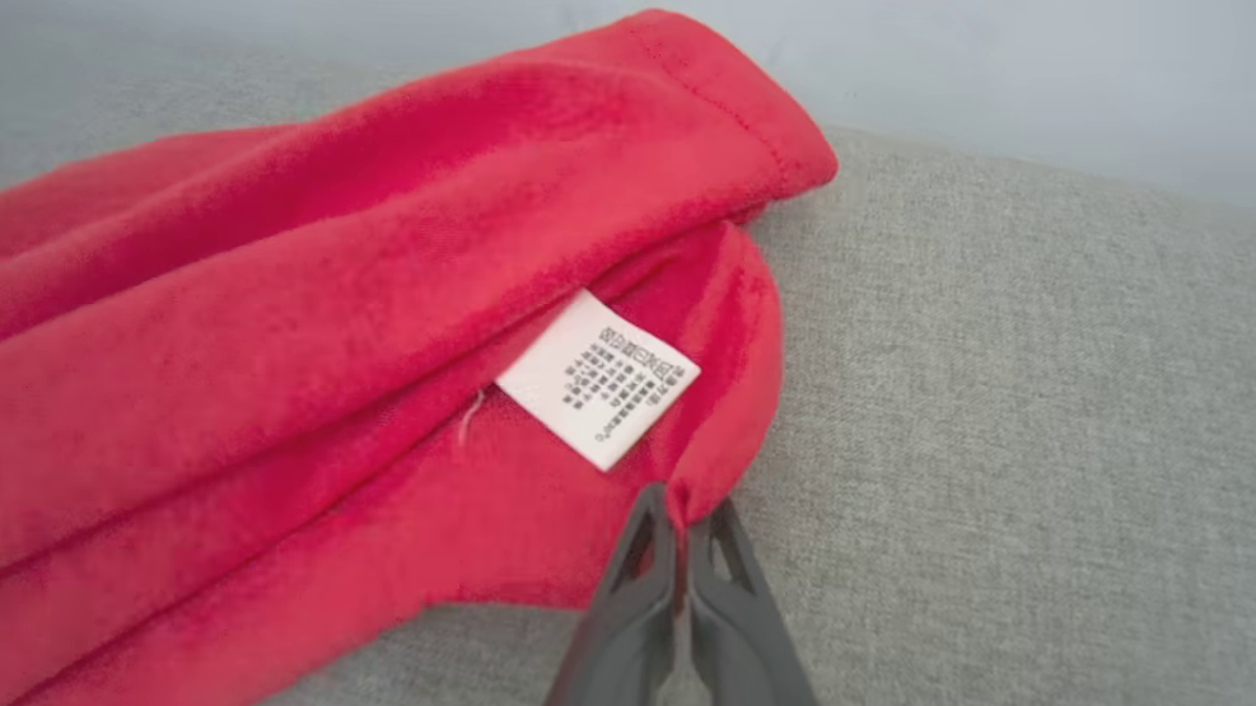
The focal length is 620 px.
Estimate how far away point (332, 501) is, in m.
0.115
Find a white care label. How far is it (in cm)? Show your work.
Location: (598, 377)
Opposite edges: (549, 429), (642, 329)
Apparent span = sqrt((642 - 549)^2 + (429 - 329)^2) = 137 px
Physical span ≈ 2.7 cm
Depth = focal length * physical span / apparent span = 620 * 2.7 / 137 = 12.2 cm
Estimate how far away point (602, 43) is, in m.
0.150
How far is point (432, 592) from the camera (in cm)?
11.0
